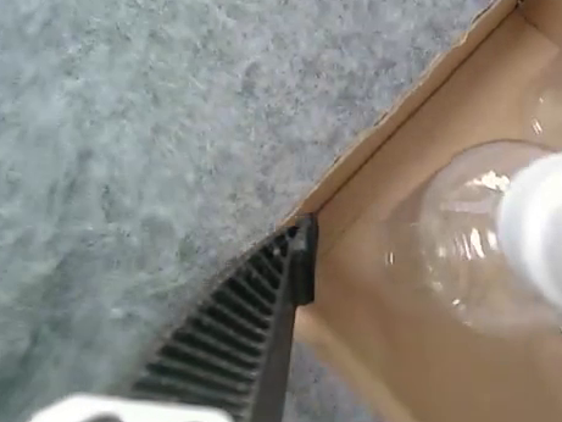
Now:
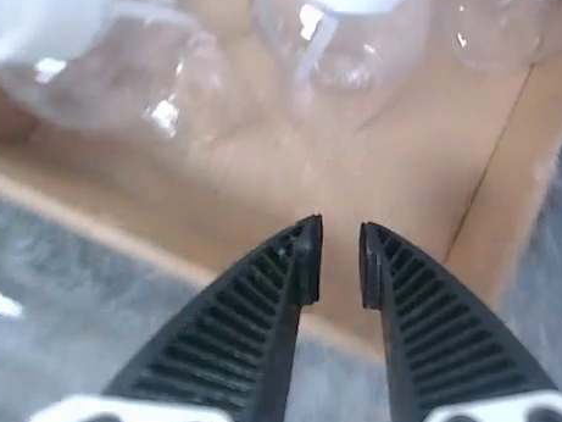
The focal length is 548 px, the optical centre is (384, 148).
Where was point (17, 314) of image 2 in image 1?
hidden
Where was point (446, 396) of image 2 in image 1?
on the gripper
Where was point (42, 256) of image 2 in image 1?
hidden
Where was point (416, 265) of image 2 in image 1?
on the gripper
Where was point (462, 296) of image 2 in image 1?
on the gripper
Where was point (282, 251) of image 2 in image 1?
on the gripper
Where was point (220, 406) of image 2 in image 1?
on the gripper
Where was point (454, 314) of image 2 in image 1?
on the gripper
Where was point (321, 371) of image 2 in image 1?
out of view
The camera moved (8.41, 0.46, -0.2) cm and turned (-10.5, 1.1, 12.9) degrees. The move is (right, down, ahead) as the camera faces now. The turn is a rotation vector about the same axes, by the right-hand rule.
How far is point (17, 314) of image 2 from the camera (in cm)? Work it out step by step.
Same point in image 1: hidden, so can't triangulate
Depth ≈ 18.8 cm
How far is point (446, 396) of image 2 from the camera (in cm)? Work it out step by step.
Same point in image 1: it moves with the camera, so can't triangulate
Depth ≈ 8.3 cm
